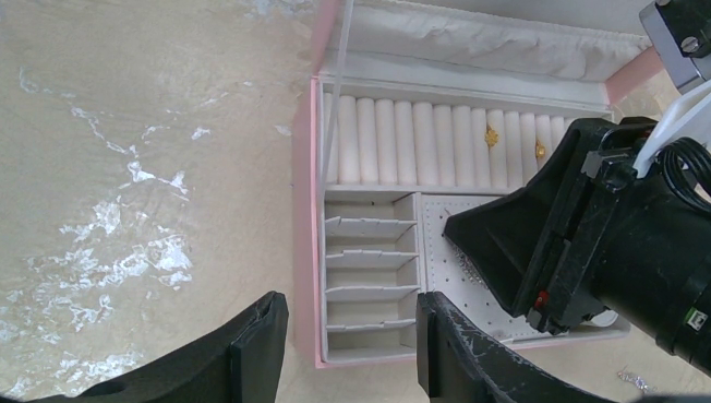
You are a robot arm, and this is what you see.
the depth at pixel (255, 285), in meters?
About 0.334 meters from the camera.

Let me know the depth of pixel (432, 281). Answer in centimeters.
About 28.5 centimeters from the camera.

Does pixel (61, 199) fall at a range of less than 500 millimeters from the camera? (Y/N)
Y.

